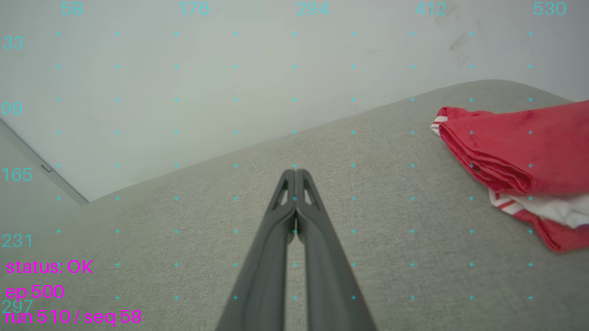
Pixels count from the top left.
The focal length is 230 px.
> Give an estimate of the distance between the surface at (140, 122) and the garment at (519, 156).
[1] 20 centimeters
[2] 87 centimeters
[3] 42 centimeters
2
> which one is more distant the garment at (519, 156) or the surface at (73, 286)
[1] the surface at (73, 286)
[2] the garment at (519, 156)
1
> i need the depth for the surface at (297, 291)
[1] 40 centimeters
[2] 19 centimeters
2
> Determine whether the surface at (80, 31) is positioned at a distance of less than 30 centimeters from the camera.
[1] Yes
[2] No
2
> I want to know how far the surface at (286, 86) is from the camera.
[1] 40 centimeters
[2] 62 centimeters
2
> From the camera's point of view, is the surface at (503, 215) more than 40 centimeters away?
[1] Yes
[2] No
2
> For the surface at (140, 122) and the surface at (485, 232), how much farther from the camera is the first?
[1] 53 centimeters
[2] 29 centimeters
1
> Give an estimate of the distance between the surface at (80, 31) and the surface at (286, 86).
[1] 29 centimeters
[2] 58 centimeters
2
